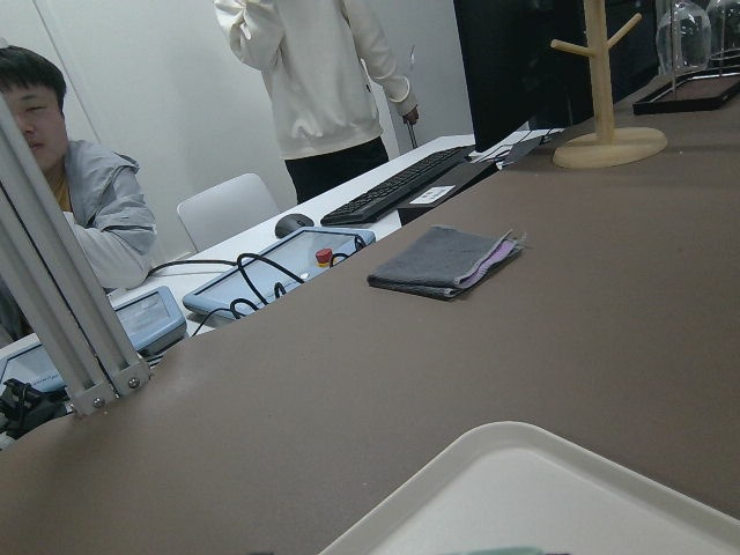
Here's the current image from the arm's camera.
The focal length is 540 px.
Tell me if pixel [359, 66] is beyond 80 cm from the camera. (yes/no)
yes
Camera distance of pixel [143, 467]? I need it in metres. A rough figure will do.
about 0.40 m
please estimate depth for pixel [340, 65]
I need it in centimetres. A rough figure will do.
about 153 cm
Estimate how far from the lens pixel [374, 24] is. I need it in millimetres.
about 1542 mm
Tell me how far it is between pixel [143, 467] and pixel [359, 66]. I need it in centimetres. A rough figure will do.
about 142 cm
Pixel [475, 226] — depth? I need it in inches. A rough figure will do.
about 26 in
